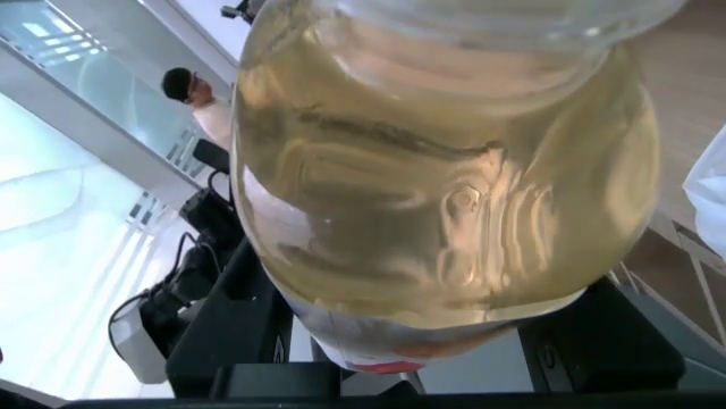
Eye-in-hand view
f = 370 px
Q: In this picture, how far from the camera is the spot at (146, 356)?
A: 52.6 centimeters.
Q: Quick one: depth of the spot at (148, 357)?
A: 52.7 centimeters.
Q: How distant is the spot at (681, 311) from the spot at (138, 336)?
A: 104.2 centimeters.
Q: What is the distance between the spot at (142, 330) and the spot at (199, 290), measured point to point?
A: 9.2 centimeters.
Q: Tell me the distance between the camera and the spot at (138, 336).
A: 52.0 centimeters.
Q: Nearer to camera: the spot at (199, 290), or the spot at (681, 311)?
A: The spot at (199, 290).
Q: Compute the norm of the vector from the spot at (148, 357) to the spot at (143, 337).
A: 3.1 centimeters.
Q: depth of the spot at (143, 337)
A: 52.1 centimeters.
